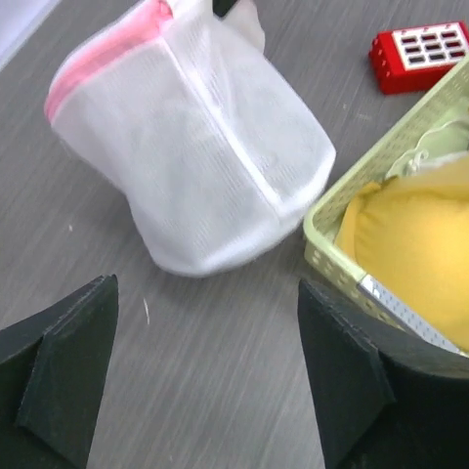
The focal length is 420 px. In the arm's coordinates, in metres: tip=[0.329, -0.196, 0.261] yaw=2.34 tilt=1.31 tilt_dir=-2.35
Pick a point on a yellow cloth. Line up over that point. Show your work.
Yellow cloth: at (447, 230)
Where the gripper would land: (239, 375)
Gap right in the image ~ 0.181 m
Gap up in the image ~ 0.108 m
Image right, in the arm's axes = (cos(yaw), sin(yaw)) = (cos(2.34), sin(2.34)) = (-0.696, 0.718)
Image up, in the arm's axes = (-sin(yaw), cos(yaw)) = (-0.718, -0.696)
Move = gap right * image right + gap up * image up = 0.181 * (-0.696, 0.718) + 0.108 * (-0.718, -0.696) = (-0.204, 0.055) m
New position = tip + move = (0.329, -0.196) + (-0.204, 0.055) = (0.125, -0.141) m
Distance to move = sqrt((-0.204)**2 + 0.055**2) = 0.211 m
Lined up before the move (within 0.02 m)? 0.211 >= 0.02, so no
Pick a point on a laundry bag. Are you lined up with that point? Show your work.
Laundry bag: at (175, 109)
Where the gripper would land: (239, 375)
Gap right in the image ~ -0.022 m
Gap up in the image ~ 0.115 m
Image right, in the arm's axes = (cos(yaw), sin(yaw)) = (cos(2.34), sin(2.34)) = (-0.696, 0.718)
Image up, in the arm's axes = (-sin(yaw), cos(yaw)) = (-0.718, -0.696)
Move = gap right * image right + gap up * image up = -0.022 * (-0.696, 0.718) + 0.115 * (-0.718, -0.696) = (-0.067, -0.096) m
New position = tip + move = (0.329, -0.196) + (-0.067, -0.096) = (0.262, -0.292) m
Distance to move = sqrt((-0.067)**2 + (-0.096)**2) = 0.117 m
Lined up (within 0.02 m)? 0.117 >= 0.02, so no
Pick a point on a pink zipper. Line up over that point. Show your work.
Pink zipper: at (140, 29)
Where the gripper would land: (239, 375)
Gap right in the image ~ -0.035 m
Gap up in the image ~ 0.137 m
Image right, in the arm's axes = (cos(yaw), sin(yaw)) = (cos(2.34), sin(2.34)) = (-0.696, 0.718)
Image up, in the arm's axes = (-sin(yaw), cos(yaw)) = (-0.718, -0.696)
Move = gap right * image right + gap up * image up = -0.035 * (-0.696, 0.718) + 0.137 * (-0.718, -0.696) = (-0.074, -0.120) m
New position = tip + move = (0.329, -0.196) + (-0.074, -0.120) = (0.255, -0.316) m
Distance to move = sqrt((-0.074)**2 + (-0.120)**2) = 0.141 m
Lined up before the move (within 0.02 m)? 0.141 >= 0.02, so no
